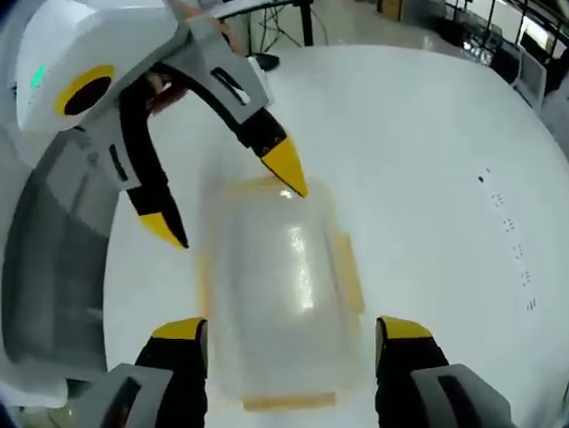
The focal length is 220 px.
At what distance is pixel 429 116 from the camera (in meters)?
0.30

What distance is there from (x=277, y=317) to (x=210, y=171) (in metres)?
0.21

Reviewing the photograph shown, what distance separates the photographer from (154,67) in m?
0.08

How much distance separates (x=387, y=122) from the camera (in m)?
0.30

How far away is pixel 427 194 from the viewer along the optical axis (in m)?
0.24

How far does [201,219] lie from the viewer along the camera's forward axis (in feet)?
0.87

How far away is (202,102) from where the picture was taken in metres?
0.40

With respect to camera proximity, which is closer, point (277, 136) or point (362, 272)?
point (277, 136)

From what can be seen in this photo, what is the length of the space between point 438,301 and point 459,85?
0.54 meters

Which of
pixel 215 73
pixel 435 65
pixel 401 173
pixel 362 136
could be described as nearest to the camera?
pixel 215 73

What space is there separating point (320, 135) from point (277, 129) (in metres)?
0.21

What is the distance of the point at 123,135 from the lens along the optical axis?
0.10 metres

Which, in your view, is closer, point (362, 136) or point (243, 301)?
point (243, 301)

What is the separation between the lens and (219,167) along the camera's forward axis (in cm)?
30.0

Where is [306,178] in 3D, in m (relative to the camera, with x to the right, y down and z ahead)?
(0.027, -0.043, 0.270)

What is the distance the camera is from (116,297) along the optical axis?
228 millimetres

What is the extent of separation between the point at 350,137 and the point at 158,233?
26.9 centimetres

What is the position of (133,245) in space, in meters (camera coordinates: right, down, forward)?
(-0.215, 0.045, 0.261)

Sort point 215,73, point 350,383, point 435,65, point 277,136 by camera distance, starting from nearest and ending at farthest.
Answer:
point 215,73
point 277,136
point 350,383
point 435,65

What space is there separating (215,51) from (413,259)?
248 mm

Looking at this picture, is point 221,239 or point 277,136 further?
point 221,239

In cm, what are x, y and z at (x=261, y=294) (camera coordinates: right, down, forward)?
(-2.4, 8.1, 21.4)

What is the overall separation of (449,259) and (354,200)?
13.5 centimetres
